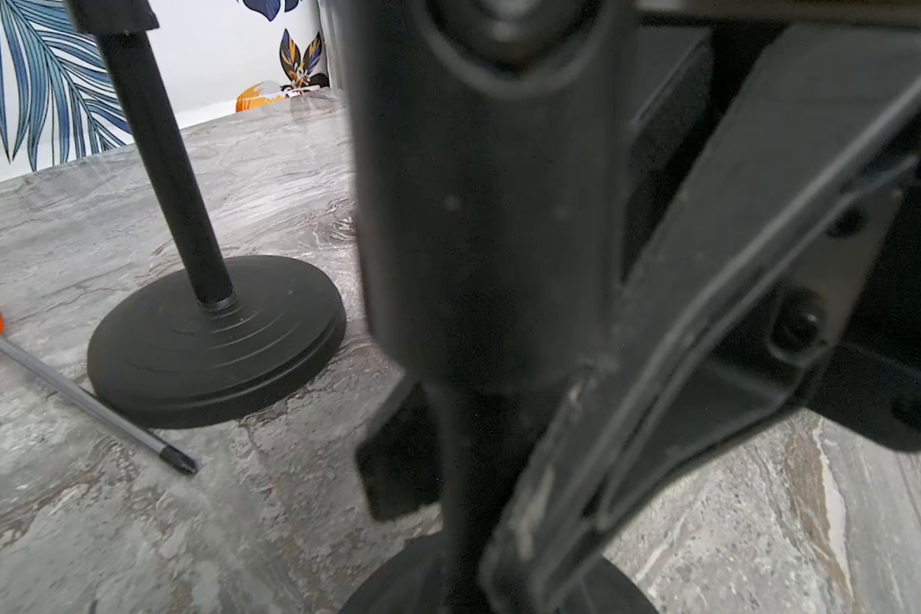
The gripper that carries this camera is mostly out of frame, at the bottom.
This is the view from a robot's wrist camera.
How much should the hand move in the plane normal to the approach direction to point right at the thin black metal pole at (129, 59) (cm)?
Left 13.3 centimeters, up 8.8 centimeters
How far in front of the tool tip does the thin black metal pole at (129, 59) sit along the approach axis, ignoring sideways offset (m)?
0.124 meters
